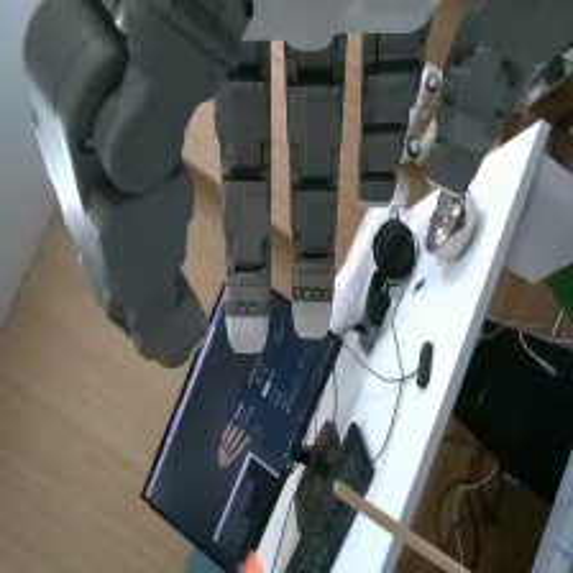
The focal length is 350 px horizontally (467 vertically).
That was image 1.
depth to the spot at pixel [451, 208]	0.67 m
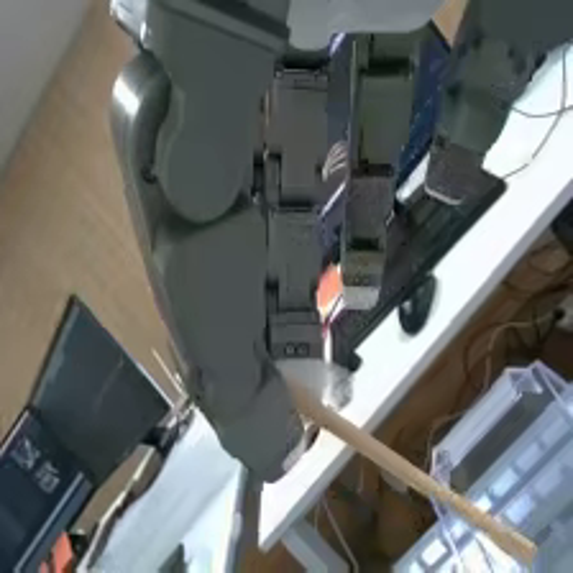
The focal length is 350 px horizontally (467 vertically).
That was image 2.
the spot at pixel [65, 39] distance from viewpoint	2.37 m
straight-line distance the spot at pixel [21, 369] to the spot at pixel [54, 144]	1.42 m
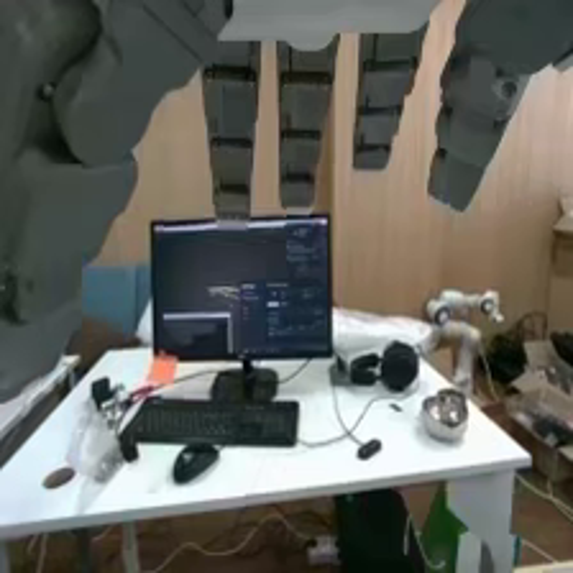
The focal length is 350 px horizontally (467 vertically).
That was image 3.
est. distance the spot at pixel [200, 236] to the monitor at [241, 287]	0.17 m
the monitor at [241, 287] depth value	1.05 m
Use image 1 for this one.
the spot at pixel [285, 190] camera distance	2.49 m
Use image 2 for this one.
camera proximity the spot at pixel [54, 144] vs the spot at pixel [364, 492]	the spot at pixel [364, 492]
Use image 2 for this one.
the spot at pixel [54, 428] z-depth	1.04 m
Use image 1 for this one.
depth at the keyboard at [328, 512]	0.73 m
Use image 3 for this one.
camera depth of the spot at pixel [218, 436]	0.86 m
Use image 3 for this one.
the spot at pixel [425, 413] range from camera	0.87 m
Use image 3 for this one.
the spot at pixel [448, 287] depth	2.86 m
